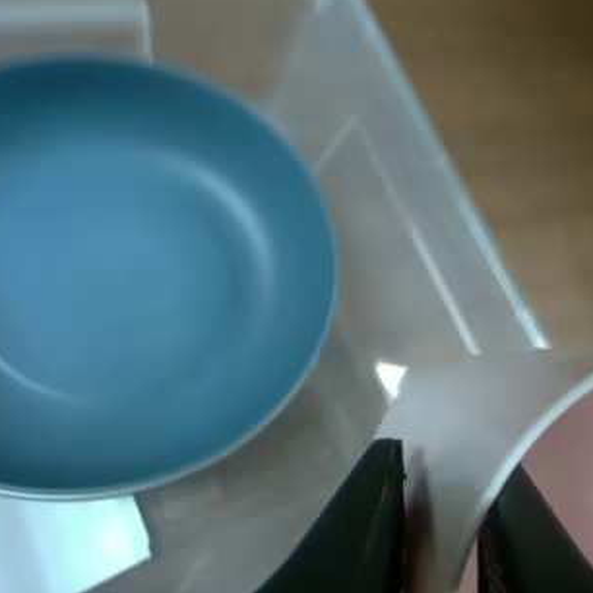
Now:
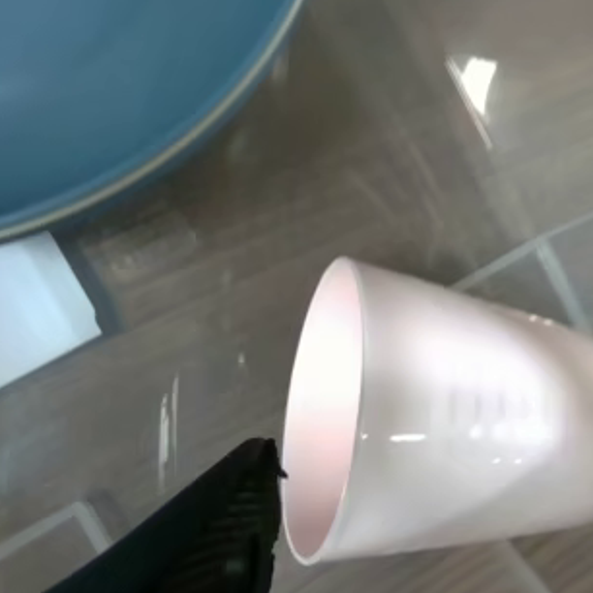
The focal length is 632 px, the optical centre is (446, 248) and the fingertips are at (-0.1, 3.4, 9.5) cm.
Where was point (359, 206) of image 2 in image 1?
[323, 471]
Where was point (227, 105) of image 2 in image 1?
[267, 423]
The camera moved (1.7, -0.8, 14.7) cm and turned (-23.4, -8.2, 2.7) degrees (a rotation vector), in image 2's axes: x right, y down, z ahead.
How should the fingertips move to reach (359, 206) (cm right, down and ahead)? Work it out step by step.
Match in image 1: (323, 471)
Lens distortion: small
Without the rotation = (323, 471) rotated by (23.4, 8.2, -2.7) degrees = (424, 206)
Parallax in x = 424 − 359 = 65 px
Pixels from centre = 424 − 446 = -22 px
Depth = (focal length × move right − pixels from centre × move ahead) / parallax = (632 × 1.7 − (-22) × 14.7) / 65 = (1074.4 − (-323.4)) / 65 = 1397.8 / 65 = 21.5 cm
Right of the camera = (x − centre x) × depth / focal length = (359 − 446) × 21.5 / 632 = -3.0 cm
Down from the camera = (y − centre y) × depth / focal length = (206 − 248) × 21.5 / 632 = -1.4 cm
From the fingertips = (right, down, depth) − fingertips = (-3.0, -1.4, 21.5) − (-0.1, 3.4, 9.5) = (-2.9, -4.8, 12.0) cm
Would closing now pinch that exact spot? no
